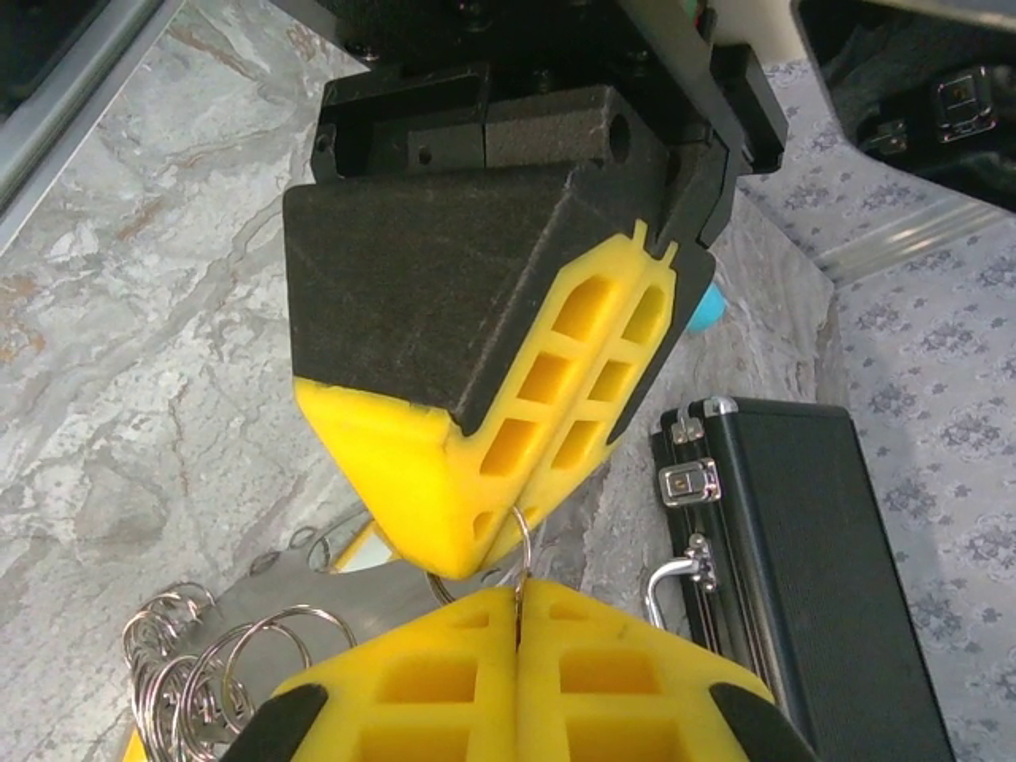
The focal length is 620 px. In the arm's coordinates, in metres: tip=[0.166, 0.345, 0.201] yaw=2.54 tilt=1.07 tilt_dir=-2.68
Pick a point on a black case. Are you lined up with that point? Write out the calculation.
Black case: pixel (805, 610)
Where the gripper would land if lowered straight down: (189, 650)
Offset right in the image ≈ 0.330 m
Offset up in the image ≈ 0.021 m
Image right, in the arm's axes = (cos(yaw), sin(yaw)) = (cos(2.54), sin(2.54)) = (-0.824, 0.566)
Image up, in the arm's axes = (-sin(yaw), cos(yaw)) = (-0.566, -0.824)
Move = offset right · image right + offset up · image up = 0.330 · (-0.824, 0.566) + 0.021 · (-0.566, -0.824) = (-0.284, 0.169) m
New position = tip + move = (0.166, 0.345) + (-0.284, 0.169) = (-0.118, 0.514) m
Length of the move = √((-0.284)² + 0.169²) = 0.330 m
Lined up (within 0.02 m)? 0.330 ≥ 0.02, so no
